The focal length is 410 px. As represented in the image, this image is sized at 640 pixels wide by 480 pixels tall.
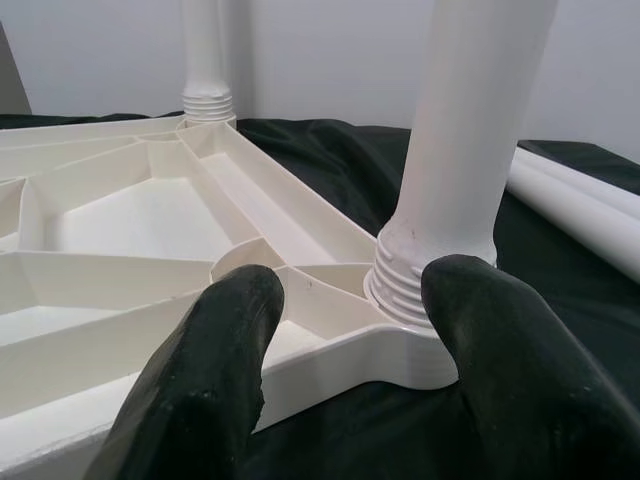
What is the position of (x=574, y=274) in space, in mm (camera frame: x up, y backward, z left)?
(-26, -256, -164)

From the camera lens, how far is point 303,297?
199 mm

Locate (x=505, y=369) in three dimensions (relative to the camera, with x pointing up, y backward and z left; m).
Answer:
(-0.022, -0.065, -0.030)

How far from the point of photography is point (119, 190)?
333mm

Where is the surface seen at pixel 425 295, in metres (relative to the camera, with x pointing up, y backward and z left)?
(-0.016, -0.104, -0.027)

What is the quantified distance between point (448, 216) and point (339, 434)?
9.9 cm

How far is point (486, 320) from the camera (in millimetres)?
73

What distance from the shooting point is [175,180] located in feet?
1.178

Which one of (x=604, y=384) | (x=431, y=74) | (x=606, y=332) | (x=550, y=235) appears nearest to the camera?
(x=604, y=384)

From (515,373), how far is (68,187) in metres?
0.334

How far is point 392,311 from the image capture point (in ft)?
0.568

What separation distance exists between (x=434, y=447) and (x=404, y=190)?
10.4cm

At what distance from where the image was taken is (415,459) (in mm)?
156

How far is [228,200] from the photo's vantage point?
0.916ft

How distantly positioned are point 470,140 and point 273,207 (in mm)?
210

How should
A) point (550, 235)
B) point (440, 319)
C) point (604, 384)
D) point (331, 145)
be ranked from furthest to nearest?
point (331, 145), point (550, 235), point (440, 319), point (604, 384)

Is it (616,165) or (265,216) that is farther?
(616,165)

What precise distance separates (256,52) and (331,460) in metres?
0.436

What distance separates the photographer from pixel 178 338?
0.065 meters

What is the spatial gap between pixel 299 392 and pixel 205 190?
7.91 inches

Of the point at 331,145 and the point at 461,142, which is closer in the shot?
the point at 461,142

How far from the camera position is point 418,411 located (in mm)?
175

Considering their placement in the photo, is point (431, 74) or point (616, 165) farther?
point (616, 165)
